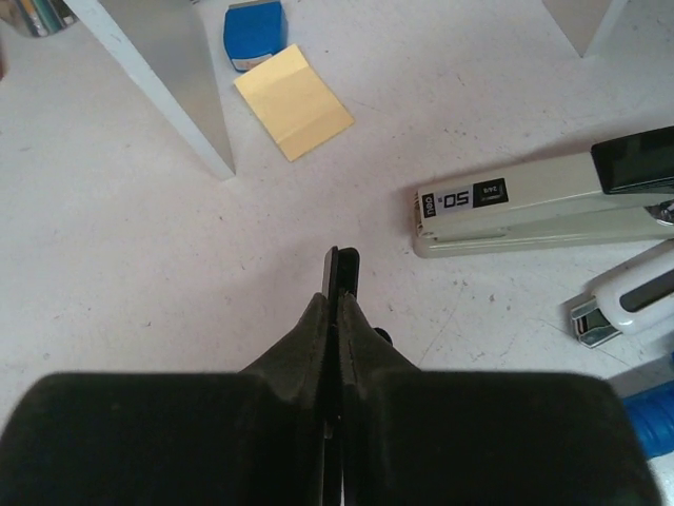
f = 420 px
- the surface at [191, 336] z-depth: 0.24 m
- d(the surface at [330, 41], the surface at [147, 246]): 0.19 m
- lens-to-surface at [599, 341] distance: 0.20 m
